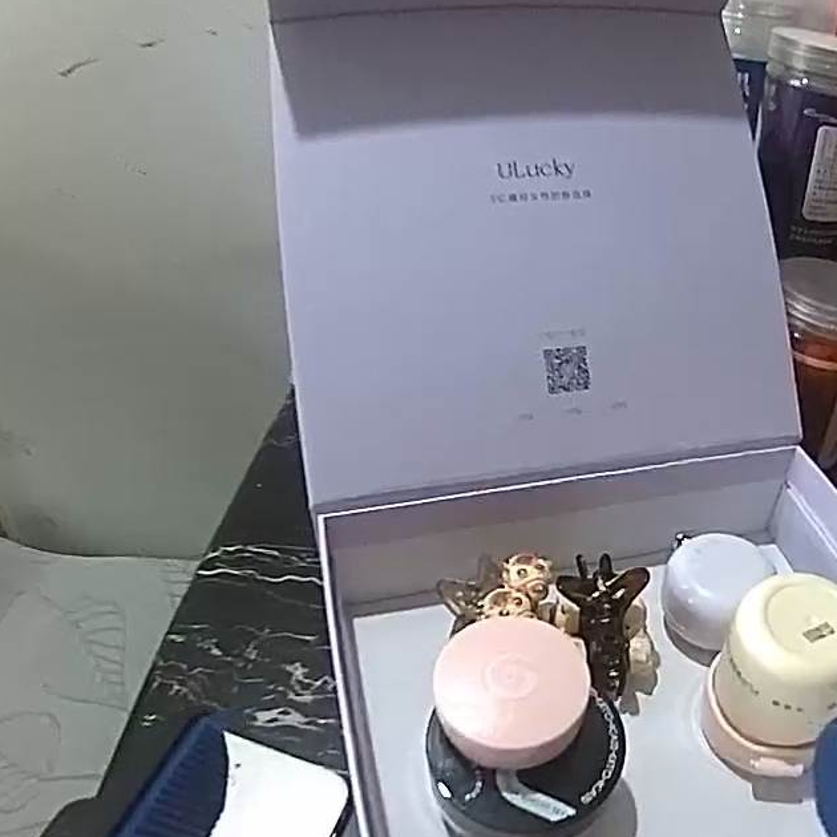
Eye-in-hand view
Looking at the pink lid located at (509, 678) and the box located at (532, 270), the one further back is the box.
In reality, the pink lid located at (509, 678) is 4.9 cm wide.
